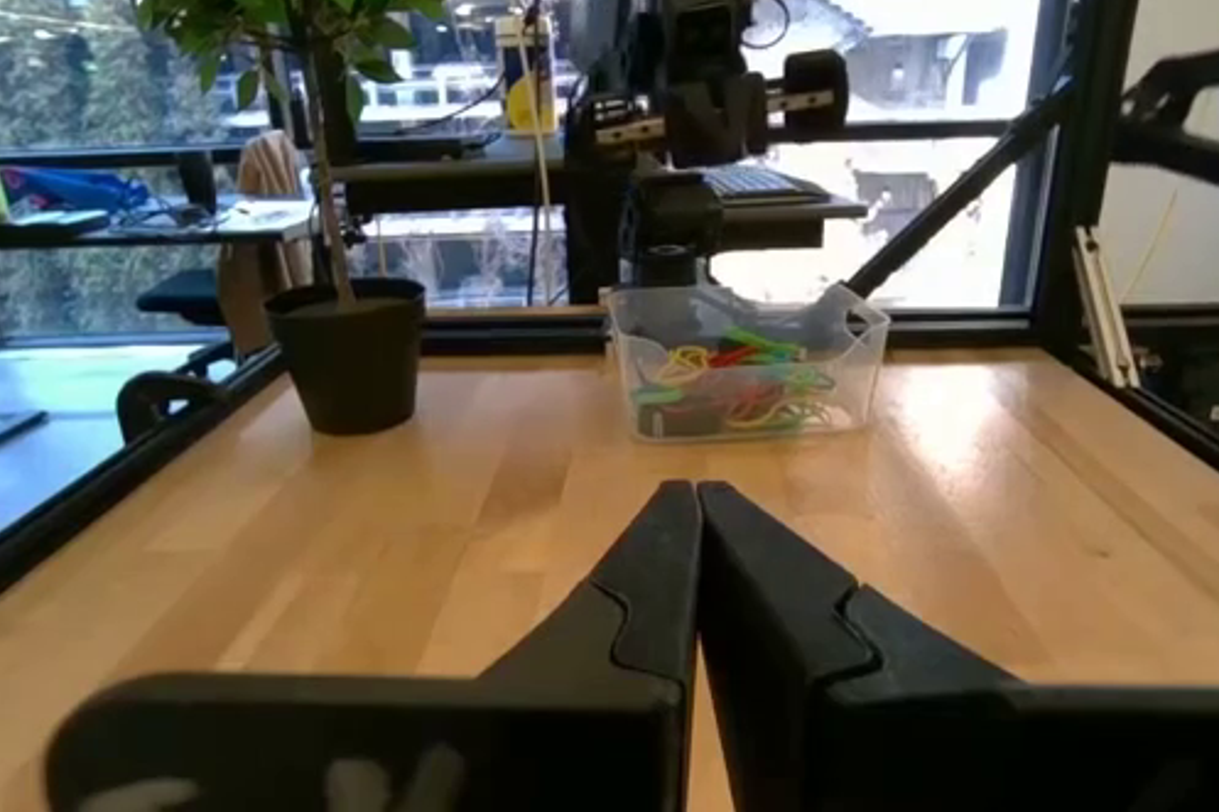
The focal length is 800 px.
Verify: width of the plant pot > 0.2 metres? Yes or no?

no

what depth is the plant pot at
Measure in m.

I'd say 0.572 metres.

